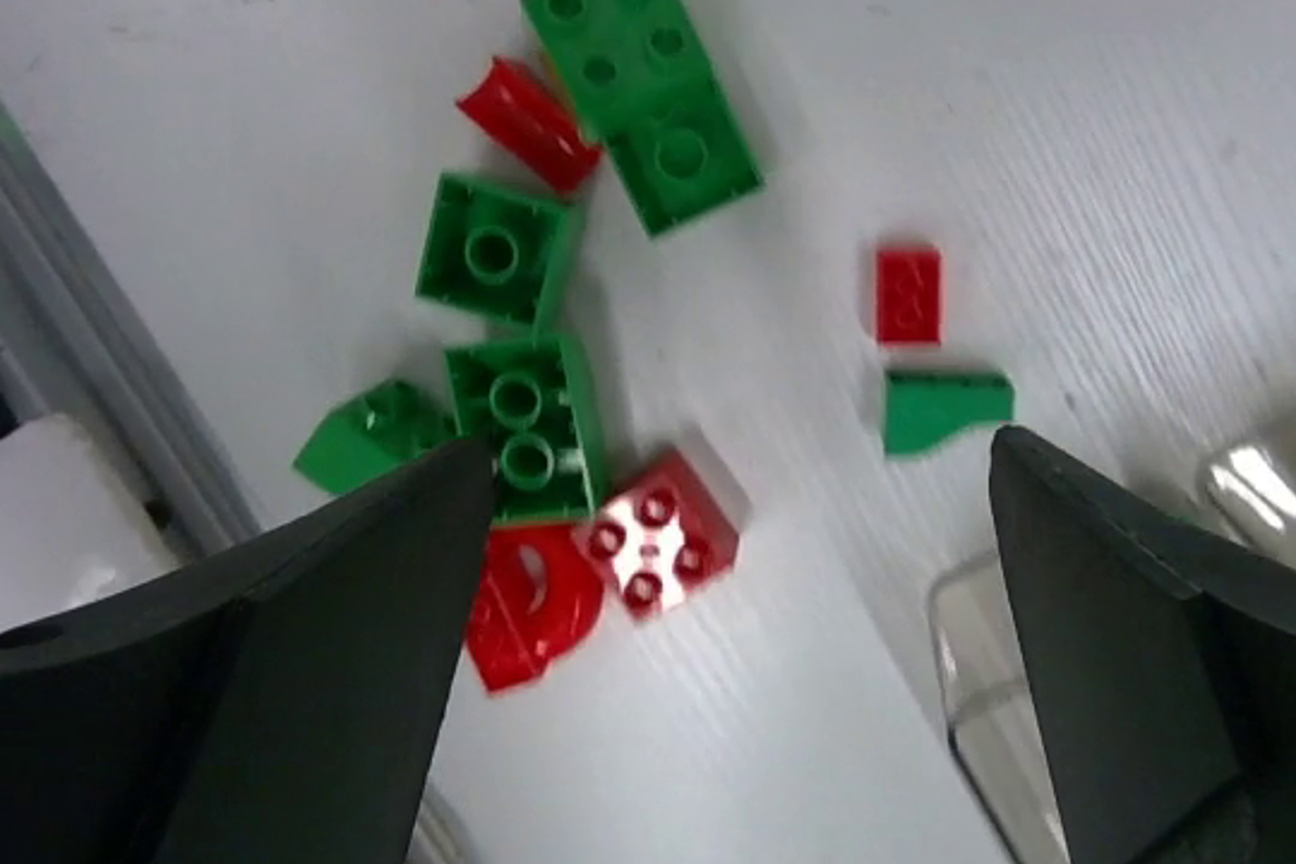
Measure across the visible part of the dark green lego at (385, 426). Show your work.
Actual span ~ 3.7 cm
Edges: (300, 473), (433, 401)
Span in the image = sqrt((433 - 300)**2 + (473 - 401)**2) = 151 px
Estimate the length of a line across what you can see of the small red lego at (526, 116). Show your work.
Actual span ~ 3.3 cm
Edges: (486, 81), (591, 172)
Span in the image = sqrt((591 - 486)**2 + (172 - 81)**2) = 139 px
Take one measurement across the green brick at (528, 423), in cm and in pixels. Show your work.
Actual span ~ 4.6 cm
Edges: (514, 343), (546, 522)
Span in the image = sqrt((546 - 514)**2 + (522 - 343)**2) = 182 px
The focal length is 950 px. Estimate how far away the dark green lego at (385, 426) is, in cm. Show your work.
Distance = focal length * actual span / span in the image = 950 * 3.7 / 151 = 23.3 cm
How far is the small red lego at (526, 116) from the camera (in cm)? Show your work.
Distance = focal length * actual span / span in the image = 950 * 3.3 / 139 = 22.6 cm
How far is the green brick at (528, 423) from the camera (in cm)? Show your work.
Distance = focal length * actual span / span in the image = 950 * 4.6 / 182 = 24.0 cm
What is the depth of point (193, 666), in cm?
7.3
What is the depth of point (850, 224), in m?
0.241
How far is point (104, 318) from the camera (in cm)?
26.0
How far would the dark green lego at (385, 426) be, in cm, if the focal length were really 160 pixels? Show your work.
Distance = focal length * actual span / span in the image = 160 * 3.7 / 151 = 3.9 cm
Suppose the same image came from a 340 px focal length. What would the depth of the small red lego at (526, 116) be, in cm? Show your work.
Distance = focal length * actual span / span in the image = 340 * 3.3 / 139 = 8.1 cm
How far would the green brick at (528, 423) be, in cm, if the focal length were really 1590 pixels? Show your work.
Distance = focal length * actual span / span in the image = 1590 * 4.6 / 182 = 40.2 cm
